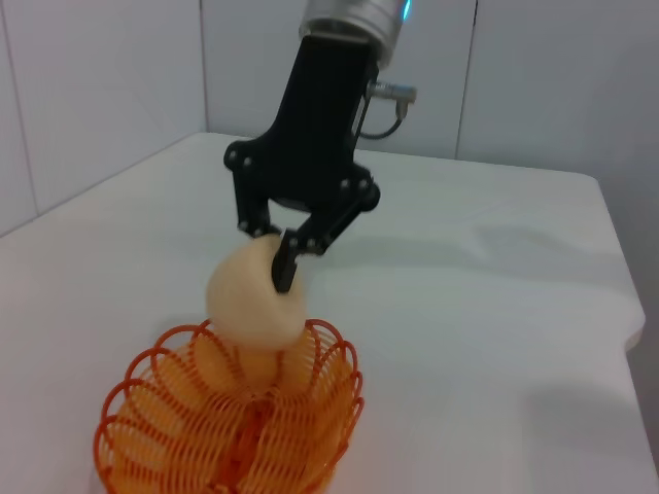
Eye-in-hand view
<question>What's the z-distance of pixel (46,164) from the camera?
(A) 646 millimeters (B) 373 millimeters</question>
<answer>(A)</answer>
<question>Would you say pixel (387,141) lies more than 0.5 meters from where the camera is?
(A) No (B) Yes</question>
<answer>(B)</answer>
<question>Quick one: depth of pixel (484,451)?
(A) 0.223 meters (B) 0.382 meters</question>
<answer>(B)</answer>
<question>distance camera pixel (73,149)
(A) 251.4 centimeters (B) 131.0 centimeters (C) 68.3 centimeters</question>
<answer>(C)</answer>
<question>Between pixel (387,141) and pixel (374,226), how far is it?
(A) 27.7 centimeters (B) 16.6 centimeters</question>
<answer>(A)</answer>
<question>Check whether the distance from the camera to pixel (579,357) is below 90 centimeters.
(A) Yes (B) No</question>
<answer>(A)</answer>
